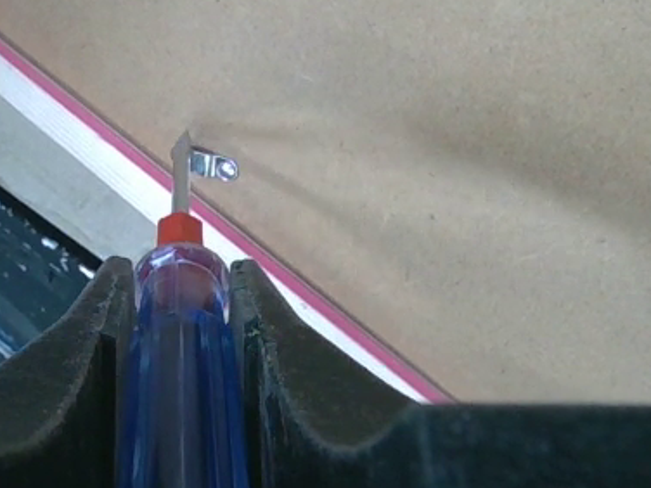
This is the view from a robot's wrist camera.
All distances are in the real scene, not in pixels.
Input: How far is the spot at pixel (277,224) away from the spot at pixel (399,7)?
Output: 7.5 centimetres
Input: the depth at the spot at pixel (165,426)?
Output: 10.8 centimetres
Input: The spot at pixel (399,7) is how far from the camera?
Output: 19.5 centimetres
Input: From this vantage point, how far off is the spot at pixel (277,224)?
Output: 23.4 centimetres
